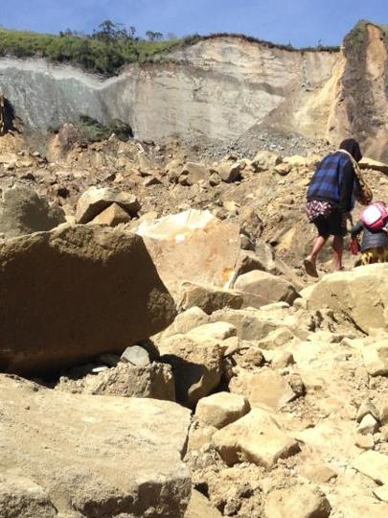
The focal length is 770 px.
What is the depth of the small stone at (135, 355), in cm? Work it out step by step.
Endpoints: (122, 352), (151, 362)
Actual size ≈ 12.2 cm
Size in the image = sqrt((151 - 122)^2 + (362 - 352)^2) = 31 px
Distance = focal length * actual size / size in the image = 770 * 12.2 / 31 = 303.0 cm
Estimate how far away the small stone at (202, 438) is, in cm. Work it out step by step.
Endpoints: (186, 451), (218, 429)
Actual size ≈ 14.5 cm
Size in the image = sqrt((218 - 186)^2 + (451 - 429)^2) = 39 px
Distance = focal length * actual size / size in the image = 770 * 14.5 / 39 = 286.3 cm
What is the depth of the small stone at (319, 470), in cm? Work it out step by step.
Endpoints: (296, 467), (336, 476)
Actual size ≈ 14.9 cm
Size in the image = sqrt((336 - 296)^2 + (476 - 467)^2) = 41 px
Distance = focal length * actual size / size in the image = 770 * 14.9 / 41 = 279.8 cm
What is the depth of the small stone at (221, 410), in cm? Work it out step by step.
Endpoints: (195, 421), (243, 396)
Actual size ≈ 21.3 cm
Size in the image = sqrt((243 - 195)^2 + (421 - 396)^2) = 54 px
Distance = focal length * actual size / size in the image = 770 * 21.3 / 54 = 303.7 cm
